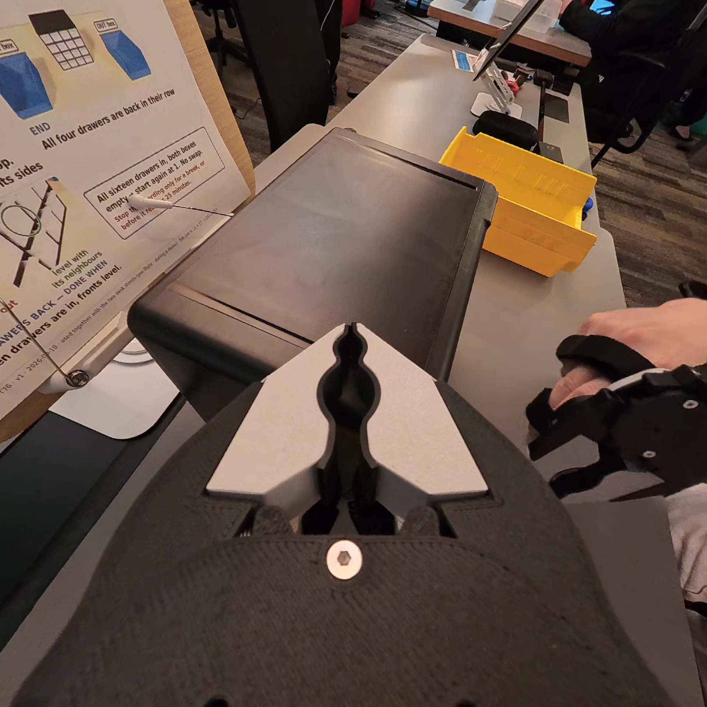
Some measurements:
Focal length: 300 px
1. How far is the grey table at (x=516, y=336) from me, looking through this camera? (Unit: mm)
470 mm.
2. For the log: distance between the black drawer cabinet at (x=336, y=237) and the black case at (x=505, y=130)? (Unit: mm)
991 mm.
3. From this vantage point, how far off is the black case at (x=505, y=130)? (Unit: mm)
864 mm.
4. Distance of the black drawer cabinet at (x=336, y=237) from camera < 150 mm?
No.
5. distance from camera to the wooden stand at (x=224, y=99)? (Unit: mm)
277 mm.
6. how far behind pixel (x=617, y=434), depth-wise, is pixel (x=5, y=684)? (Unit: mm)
33 mm.
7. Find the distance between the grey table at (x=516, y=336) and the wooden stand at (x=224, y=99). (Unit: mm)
475 mm.
